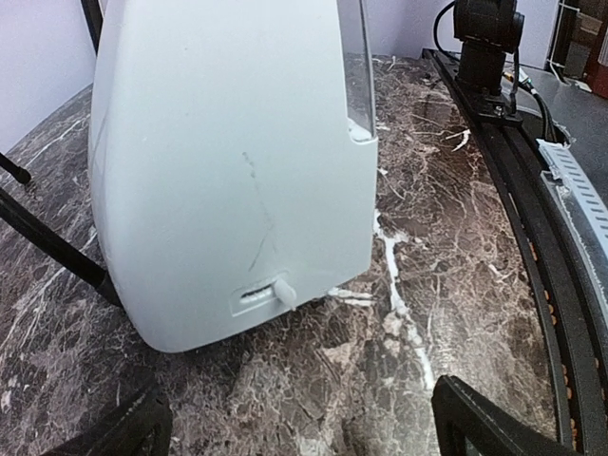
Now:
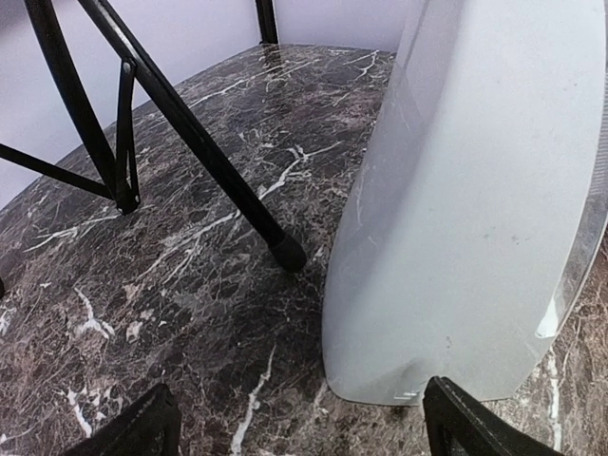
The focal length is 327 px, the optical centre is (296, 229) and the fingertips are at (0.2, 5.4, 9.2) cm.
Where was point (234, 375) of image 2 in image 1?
[91, 422]
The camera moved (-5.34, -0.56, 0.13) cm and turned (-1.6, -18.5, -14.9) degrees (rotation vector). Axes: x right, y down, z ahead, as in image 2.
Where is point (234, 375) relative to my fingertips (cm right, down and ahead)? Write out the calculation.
Same point in image 1: (91, 422)
Lens distortion: too large to triangulate
Depth by eye ~ 16.8 cm
Right of the camera ~ -3.5 cm
Down from the camera ~ 8.2 cm
From the fingertips = (right, down, depth) - fingertips = (-3.5, 8.2, 16.8) - (0.2, 5.4, 9.2) = (-3.7, 2.8, 7.6) cm
Would the fingertips close on that exact spot? no
